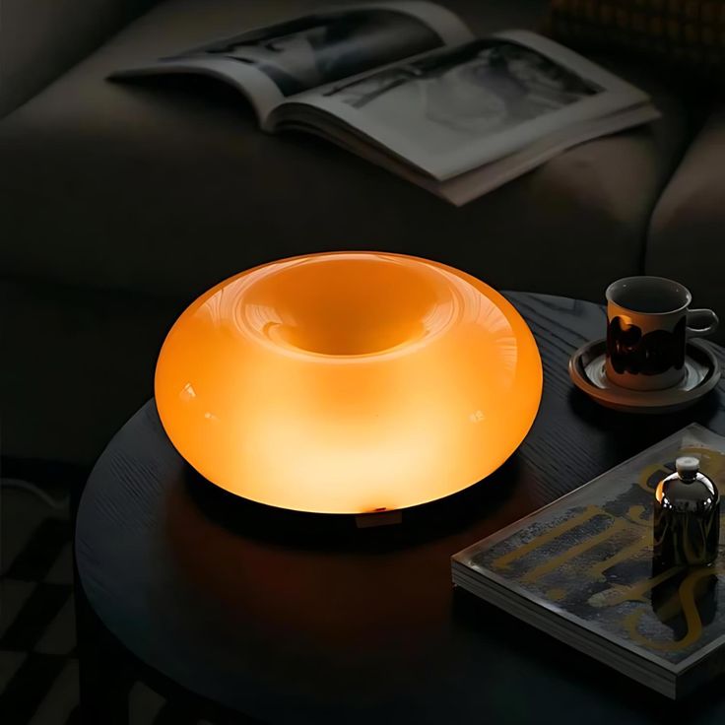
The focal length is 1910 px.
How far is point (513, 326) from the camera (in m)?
1.434
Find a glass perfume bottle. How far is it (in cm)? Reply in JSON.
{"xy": [686, 517], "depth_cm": 129.9}
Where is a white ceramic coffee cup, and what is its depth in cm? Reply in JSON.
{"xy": [650, 331], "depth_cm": 149.3}
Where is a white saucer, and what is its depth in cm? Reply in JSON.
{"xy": [644, 399], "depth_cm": 150.8}
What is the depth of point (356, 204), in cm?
200.8
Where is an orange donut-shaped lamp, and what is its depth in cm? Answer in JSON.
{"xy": [347, 382], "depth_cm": 134.5}
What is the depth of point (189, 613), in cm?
132.9
